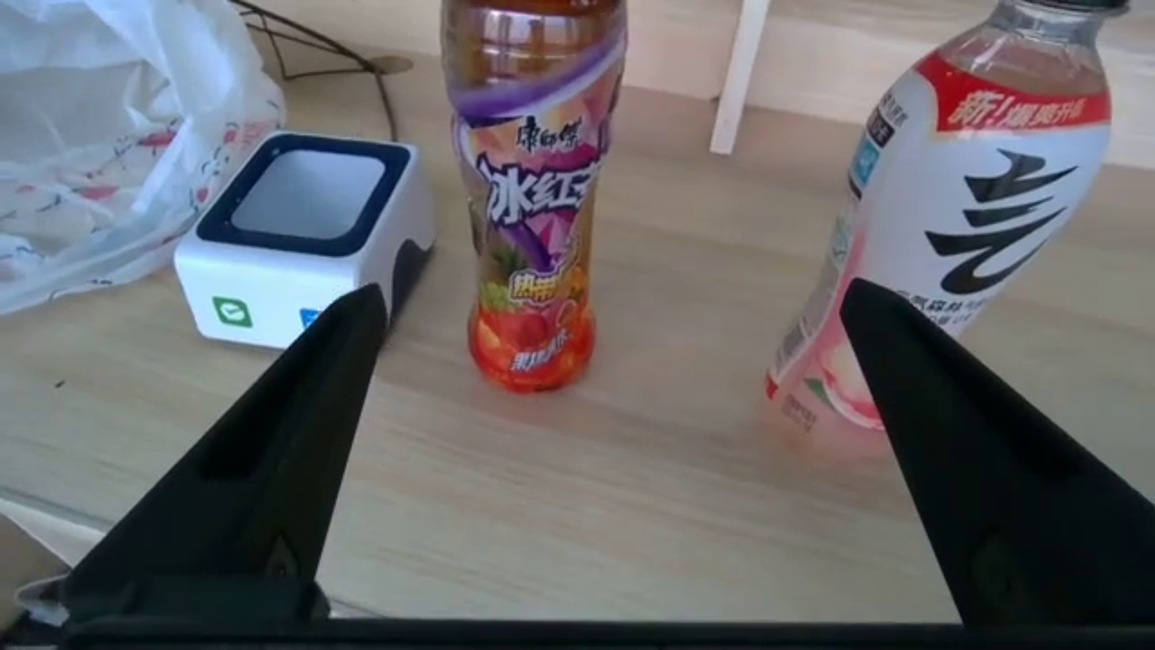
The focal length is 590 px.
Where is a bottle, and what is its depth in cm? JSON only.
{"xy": [977, 163], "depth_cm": 15.1}
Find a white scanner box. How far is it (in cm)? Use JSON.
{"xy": [314, 228], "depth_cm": 29.2}
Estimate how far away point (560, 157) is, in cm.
19.7
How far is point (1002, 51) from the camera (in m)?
0.155
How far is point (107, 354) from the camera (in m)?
0.304
